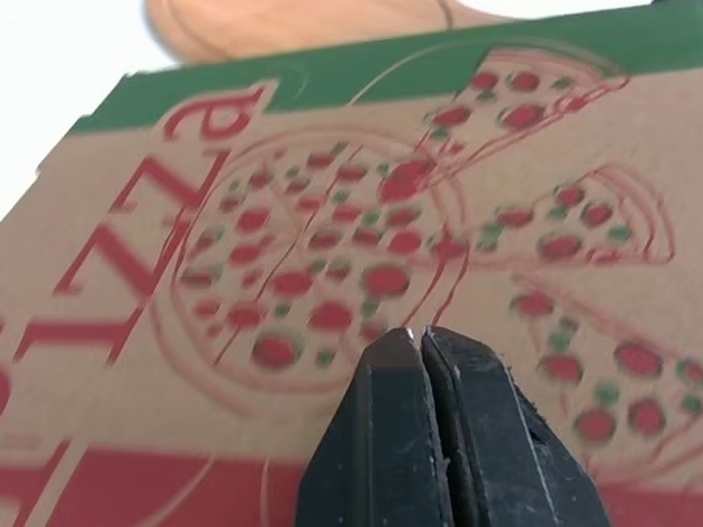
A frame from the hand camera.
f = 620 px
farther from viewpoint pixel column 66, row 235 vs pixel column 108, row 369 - pixel column 66, row 235
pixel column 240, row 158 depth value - 7 inches
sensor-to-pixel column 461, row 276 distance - 5 inches
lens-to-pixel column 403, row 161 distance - 6 inches
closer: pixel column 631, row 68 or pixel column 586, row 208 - pixel column 586, row 208
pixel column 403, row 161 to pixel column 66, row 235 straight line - 4 inches
